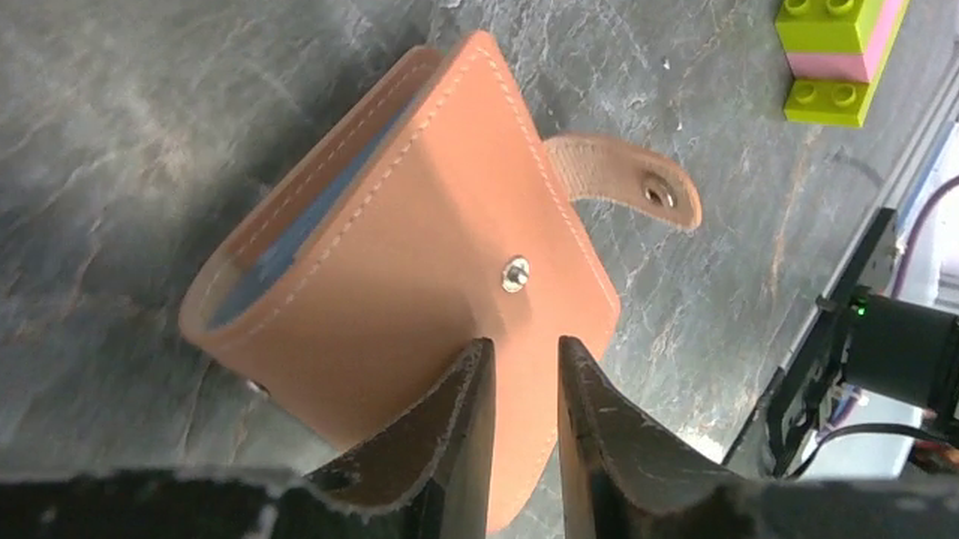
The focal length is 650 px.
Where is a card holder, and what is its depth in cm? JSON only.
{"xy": [411, 249], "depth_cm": 11.9}
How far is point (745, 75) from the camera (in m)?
0.250
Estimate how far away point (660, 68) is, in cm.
20.4
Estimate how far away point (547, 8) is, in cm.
16.0
